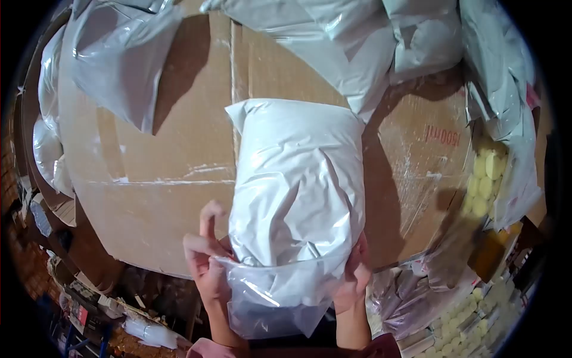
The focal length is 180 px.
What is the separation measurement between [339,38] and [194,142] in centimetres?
20.2

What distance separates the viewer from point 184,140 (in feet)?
0.693

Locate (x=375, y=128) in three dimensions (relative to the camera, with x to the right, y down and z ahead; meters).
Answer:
(0.132, -0.065, 0.220)

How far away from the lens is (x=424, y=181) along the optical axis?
0.859 ft

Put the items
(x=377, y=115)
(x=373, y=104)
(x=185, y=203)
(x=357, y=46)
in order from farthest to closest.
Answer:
(x=185, y=203)
(x=377, y=115)
(x=373, y=104)
(x=357, y=46)

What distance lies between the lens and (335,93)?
0.199 m

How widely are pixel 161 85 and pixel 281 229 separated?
0.218 m

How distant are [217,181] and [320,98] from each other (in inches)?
6.68

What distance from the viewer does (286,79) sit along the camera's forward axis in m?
0.191

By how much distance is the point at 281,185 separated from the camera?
141 millimetres

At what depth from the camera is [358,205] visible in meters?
0.159

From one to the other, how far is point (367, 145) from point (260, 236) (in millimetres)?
185

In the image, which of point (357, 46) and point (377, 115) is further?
point (377, 115)

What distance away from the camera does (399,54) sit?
138mm

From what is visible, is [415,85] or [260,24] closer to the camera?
[260,24]

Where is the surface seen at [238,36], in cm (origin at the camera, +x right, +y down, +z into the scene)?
(-4.6, -16.1, 16.2)

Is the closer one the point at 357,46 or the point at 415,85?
the point at 357,46

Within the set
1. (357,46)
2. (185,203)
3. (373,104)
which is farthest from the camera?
(185,203)

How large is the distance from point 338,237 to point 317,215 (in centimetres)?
3.0

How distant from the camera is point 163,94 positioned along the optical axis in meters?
0.180

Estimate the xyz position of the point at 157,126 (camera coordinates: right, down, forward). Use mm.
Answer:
(-162, -66, 199)

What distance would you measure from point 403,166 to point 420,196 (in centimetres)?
10.1

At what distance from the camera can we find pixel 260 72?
18.5cm
